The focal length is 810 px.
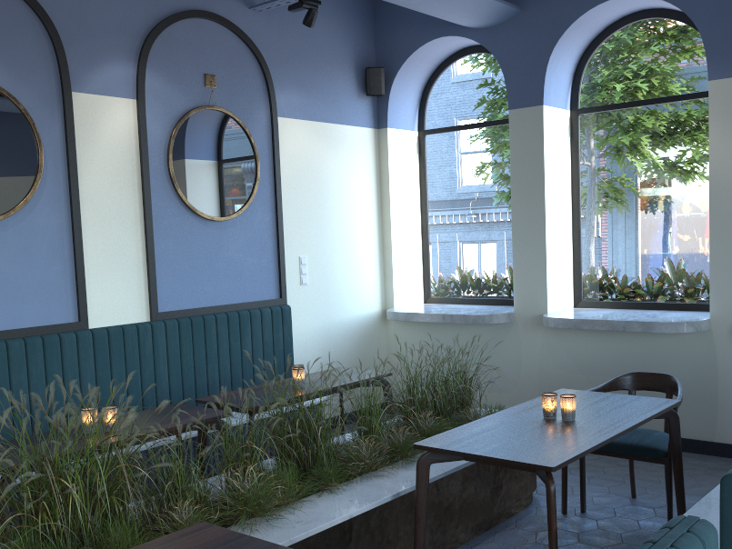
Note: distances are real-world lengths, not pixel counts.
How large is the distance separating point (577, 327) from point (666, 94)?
1990 mm

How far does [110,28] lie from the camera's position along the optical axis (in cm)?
549

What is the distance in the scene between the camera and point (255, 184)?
6416mm

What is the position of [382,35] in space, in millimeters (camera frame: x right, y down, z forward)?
(154, -2193, 7500)

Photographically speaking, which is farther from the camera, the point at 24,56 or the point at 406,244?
the point at 406,244

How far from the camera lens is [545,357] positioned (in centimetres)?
659

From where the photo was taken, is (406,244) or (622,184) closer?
(622,184)

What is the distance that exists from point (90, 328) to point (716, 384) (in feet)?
14.3

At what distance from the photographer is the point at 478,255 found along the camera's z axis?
7.55m

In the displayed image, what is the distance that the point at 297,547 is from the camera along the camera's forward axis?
333 centimetres

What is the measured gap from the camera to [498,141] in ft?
24.1

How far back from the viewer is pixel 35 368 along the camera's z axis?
5.00 meters

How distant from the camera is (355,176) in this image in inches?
290

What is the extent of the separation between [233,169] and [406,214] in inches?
81.4

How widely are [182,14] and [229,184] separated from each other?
49.3 inches

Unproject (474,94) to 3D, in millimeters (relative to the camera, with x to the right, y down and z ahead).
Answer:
(1001, -1664, 7475)

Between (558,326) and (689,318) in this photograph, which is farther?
(558,326)

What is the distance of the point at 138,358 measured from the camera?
554 cm

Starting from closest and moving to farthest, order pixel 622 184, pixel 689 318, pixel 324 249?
pixel 689 318 < pixel 622 184 < pixel 324 249

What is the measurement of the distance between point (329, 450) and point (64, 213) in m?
2.46

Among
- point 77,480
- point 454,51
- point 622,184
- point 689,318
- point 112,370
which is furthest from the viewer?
point 454,51

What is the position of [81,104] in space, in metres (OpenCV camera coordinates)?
(-1.84, -1.10, 5.33)

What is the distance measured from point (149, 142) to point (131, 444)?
3.06m
